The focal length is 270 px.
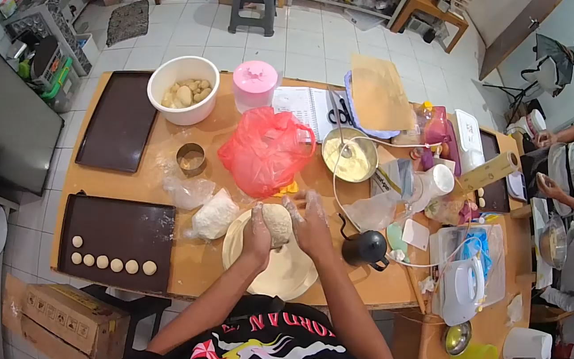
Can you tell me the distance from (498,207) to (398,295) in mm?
639

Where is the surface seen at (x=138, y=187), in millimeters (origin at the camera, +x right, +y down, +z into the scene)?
(-419, 18, 695)

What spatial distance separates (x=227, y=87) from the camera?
0.84 m

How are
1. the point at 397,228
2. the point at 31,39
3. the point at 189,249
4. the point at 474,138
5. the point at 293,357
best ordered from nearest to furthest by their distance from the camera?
the point at 293,357
the point at 189,249
the point at 397,228
the point at 474,138
the point at 31,39

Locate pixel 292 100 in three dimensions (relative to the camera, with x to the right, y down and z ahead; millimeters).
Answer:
(20, -256, 865)

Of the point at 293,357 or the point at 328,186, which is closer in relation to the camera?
the point at 293,357

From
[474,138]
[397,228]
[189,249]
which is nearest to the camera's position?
[189,249]

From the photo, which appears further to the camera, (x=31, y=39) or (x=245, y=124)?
(x=31, y=39)

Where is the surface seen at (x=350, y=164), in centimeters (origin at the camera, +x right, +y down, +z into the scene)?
(18.6, -4.5, 78.5)

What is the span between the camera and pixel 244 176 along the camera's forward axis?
27.99 inches

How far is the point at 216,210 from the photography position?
67.1 cm

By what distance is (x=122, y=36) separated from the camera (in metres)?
1.75

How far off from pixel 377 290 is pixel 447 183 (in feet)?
1.24

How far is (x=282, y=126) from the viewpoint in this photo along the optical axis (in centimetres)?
77.6

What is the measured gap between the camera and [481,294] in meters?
0.56

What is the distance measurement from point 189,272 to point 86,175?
0.45 metres

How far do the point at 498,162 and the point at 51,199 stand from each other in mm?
2248

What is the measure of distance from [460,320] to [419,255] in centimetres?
25.2

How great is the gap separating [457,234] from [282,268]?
1.834 ft

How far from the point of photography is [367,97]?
0.84 meters

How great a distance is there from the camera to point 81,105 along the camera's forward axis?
1.49 m

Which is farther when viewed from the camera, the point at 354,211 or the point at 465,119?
the point at 465,119

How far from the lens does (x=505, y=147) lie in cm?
99.5
